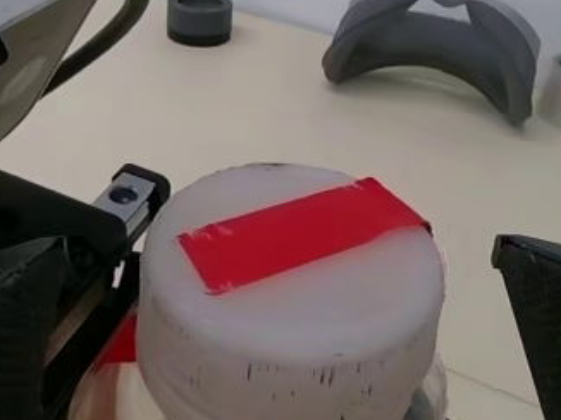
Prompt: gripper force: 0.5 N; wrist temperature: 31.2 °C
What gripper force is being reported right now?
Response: The gripper force reads 0.5 N.

Prompt: Who's closer to the camera, the surface at x=0, y=190 or the surface at x=212, y=348?
Response: the surface at x=212, y=348

Prompt: Please report the distance between the lens and the cap at pixel x=291, y=302.
Response: 9.0cm

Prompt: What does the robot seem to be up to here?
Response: Reaching for or gripping a lidded container

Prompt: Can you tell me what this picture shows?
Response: A close-up of a round white lid with a strip of red tape across it, between dark gripper parts, with a grey arched object and a small dark grey cylinder on a pale surface behind.

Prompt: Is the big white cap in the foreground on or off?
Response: It looks to be on, closing whatever is under it.

Prompt: What is the Euclidean distance between the cap at pixel x=291, y=302 and the surface at x=322, y=417?
Response: 1.6cm

